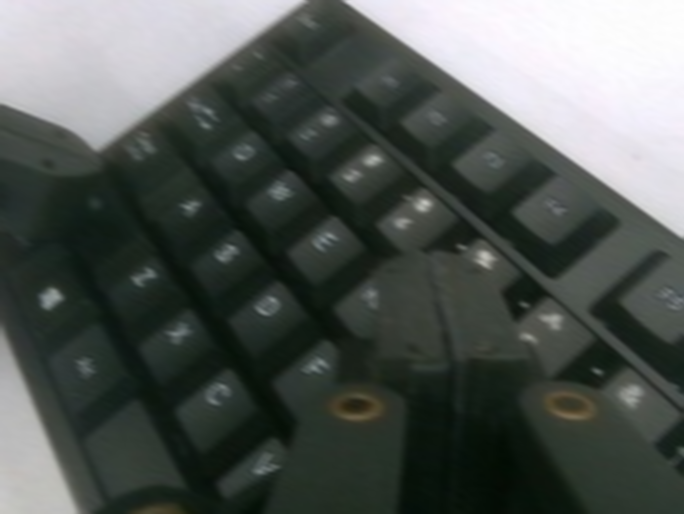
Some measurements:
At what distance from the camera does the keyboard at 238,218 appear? 155 mm
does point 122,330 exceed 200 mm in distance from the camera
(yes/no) no
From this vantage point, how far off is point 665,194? 148 mm
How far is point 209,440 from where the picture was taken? 124 mm
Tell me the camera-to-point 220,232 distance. 151 mm
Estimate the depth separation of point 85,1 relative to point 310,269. 119 mm
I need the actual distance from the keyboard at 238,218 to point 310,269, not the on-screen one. 28 mm
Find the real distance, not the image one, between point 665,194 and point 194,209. 115 mm
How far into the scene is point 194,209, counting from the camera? 155 mm
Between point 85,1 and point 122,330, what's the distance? 170 mm
